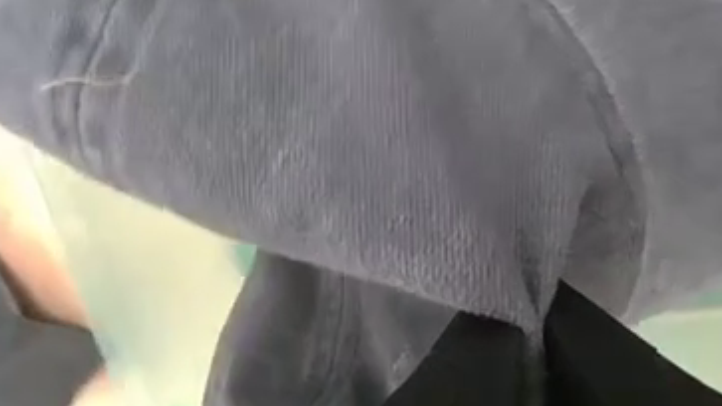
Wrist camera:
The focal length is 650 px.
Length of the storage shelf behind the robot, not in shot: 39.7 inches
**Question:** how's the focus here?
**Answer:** Soft, a bit blurry

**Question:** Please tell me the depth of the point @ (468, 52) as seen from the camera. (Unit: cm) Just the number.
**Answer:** 9.4

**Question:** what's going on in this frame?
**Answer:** A black gripper is at the bottom edge, pinching a piece of grey ribbed fabric over a pale green surface.

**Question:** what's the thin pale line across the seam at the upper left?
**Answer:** Looks like a loose thread

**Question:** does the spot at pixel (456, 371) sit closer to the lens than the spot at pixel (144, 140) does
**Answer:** yes

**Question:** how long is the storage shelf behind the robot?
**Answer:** The storage shelf is 39.7 inches long.

